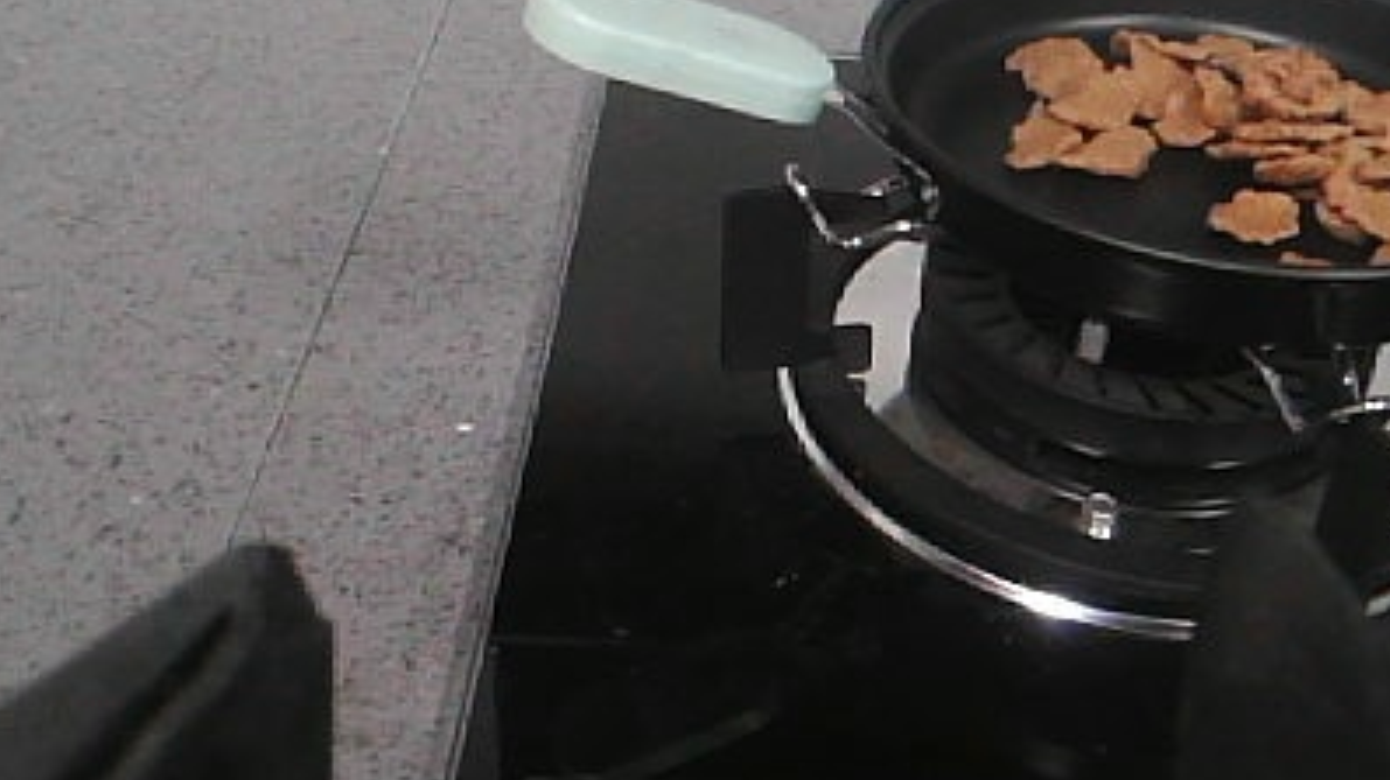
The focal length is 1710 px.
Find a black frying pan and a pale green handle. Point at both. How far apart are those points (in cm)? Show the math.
Black frying pan: at (1097, 246), depth: about 33.1 cm
Pale green handle: at (624, 29), depth: about 33.0 cm
Difference in the image plane: about 10.0 cm
Depth difference = 33.1 - 33.0 = 0.1 cm
Straight-line distance = sqrt(difference in the image plane^2 + depth difference^2) = sqrt(10.0^2 + 0.1^2) = 10.0 cm
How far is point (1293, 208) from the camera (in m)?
0.380
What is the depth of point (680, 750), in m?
0.333
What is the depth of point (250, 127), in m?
0.519
